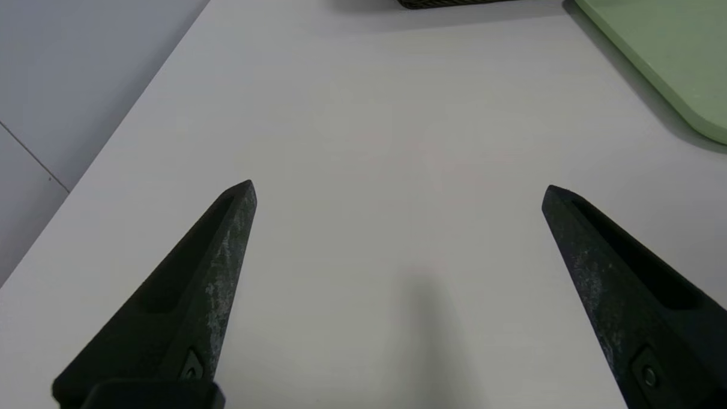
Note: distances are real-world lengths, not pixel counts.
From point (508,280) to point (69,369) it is 0.176 m.
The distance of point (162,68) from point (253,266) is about 0.291 m.
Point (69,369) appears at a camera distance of 0.063 m.
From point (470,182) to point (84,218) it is 0.255 m.
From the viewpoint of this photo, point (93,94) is 0.329 m away.
